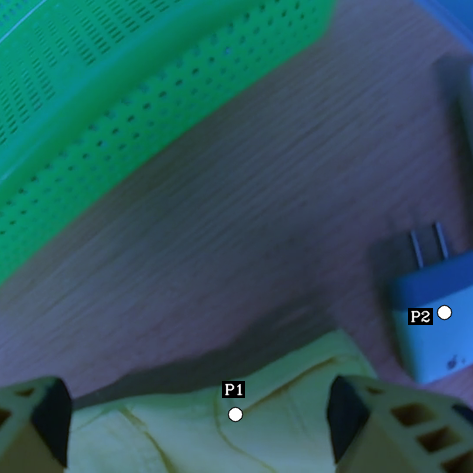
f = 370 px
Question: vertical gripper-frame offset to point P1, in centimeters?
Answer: Down 3.9 cm

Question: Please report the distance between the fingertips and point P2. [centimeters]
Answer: ~9.2 cm

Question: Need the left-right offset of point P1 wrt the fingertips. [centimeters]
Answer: Right 1.1 cm

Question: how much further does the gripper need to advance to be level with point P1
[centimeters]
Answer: ~1.8 cm

